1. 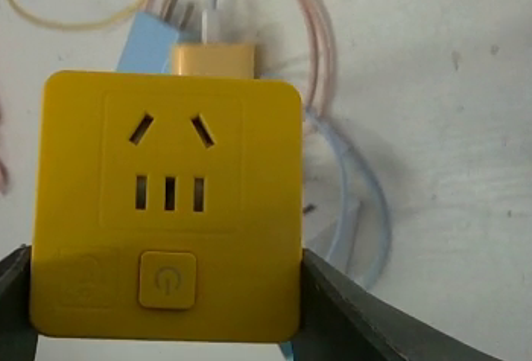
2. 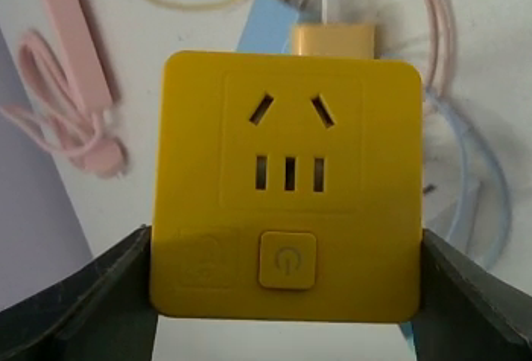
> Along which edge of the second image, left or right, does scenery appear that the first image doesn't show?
left
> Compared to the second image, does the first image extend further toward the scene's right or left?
right
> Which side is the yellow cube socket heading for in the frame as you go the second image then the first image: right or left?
left
